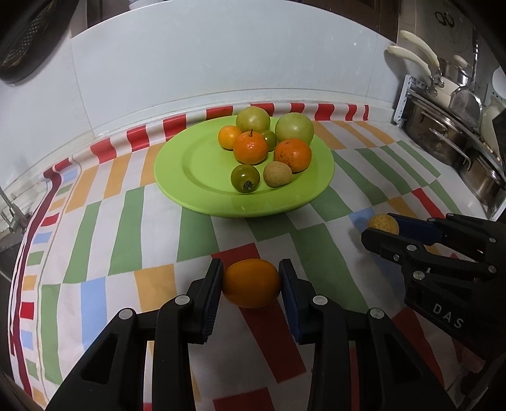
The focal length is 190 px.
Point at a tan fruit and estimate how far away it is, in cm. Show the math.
Pixel: (277, 173)
Opposite edges: (263, 178), (290, 168)
Span in the image = √((290 - 263)² + (178 - 168)²) = 29 px
Real span ≈ 2.9 cm
Depth = focal length × real span / span in the image = 190 × 2.9 / 29 = 19.0 cm
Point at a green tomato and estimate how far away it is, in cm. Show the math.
Pixel: (245, 178)
Opposite edges: (230, 178), (260, 178)
Span in the image = 260 - 230 = 30 px
Real span ≈ 2.8 cm
Depth = focal length × real span / span in the image = 190 × 2.8 / 30 = 17.7 cm
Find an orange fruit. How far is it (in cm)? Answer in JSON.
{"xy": [251, 286], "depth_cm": 10.0}
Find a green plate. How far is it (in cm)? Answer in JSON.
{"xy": [196, 164], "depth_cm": 22.5}
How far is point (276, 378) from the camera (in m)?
0.091
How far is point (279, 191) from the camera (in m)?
0.186
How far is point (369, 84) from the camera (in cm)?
32.2
